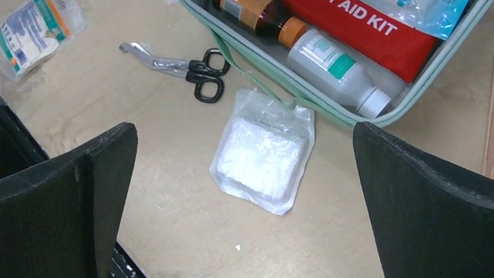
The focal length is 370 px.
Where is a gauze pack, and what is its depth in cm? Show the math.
Position in the image: (263, 151)
Edge pixels: (247, 200), (280, 103)
Span in the image = √((280 − 247)² + (200 − 103)²) = 102 px
True span ≈ 10.7 cm
Depth = focal length × true span ÷ span in the image = 370 × 10.7 ÷ 102 = 38.8 cm
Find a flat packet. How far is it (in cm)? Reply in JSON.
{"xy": [38, 25], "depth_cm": 48.8}
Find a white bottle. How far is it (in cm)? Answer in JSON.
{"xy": [332, 64], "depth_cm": 33.8}
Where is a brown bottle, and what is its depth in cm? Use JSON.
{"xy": [252, 4], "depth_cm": 36.9}
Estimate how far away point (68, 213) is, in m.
0.093
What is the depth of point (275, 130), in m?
0.384
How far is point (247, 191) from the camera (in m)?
0.380
